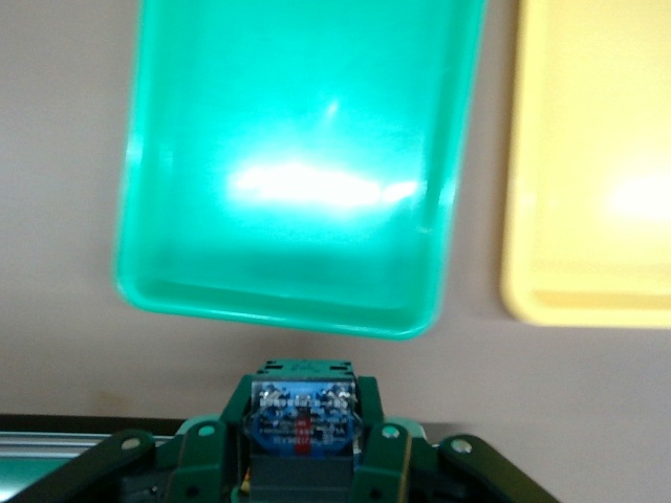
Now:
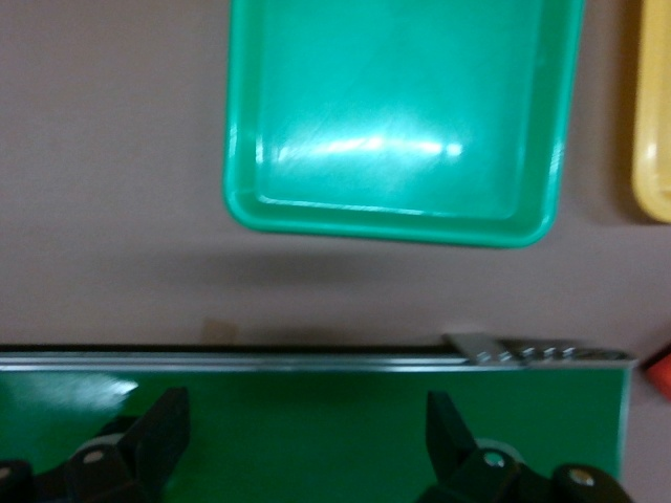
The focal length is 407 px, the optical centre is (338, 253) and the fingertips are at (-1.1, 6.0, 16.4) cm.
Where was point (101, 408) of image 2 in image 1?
out of view
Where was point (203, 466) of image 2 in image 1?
out of view
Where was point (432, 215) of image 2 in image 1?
[325, 302]
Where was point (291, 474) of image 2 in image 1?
out of view
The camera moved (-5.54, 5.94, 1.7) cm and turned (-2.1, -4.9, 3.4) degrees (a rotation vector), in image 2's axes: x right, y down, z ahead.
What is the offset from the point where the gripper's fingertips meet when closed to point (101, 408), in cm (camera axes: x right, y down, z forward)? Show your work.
In image 1: out of view, so can't triangulate
Depth by eye ≈ 27.6 cm
Right of the camera ≈ -16.3 cm
Down from the camera ≈ 10.7 cm
Offset = (right, down, depth) - fingertips = (-16.3, 10.7, 27.6) - (-1.1, 6.0, 16.4) = (-15.2, 4.7, 11.2) cm
Would closing now pinch that exact spot? no
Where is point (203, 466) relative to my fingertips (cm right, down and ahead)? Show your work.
In image 1: out of view, so can't triangulate
Depth by eye ≈ 28.1 cm
Right of the camera ≈ -9.4 cm
Down from the camera ≈ 14.9 cm
Offset = (right, down, depth) - fingertips = (-9.4, 14.9, 28.1) - (-1.1, 6.0, 16.4) = (-8.3, 8.9, 11.7) cm
Would closing now pinch that exact spot? no
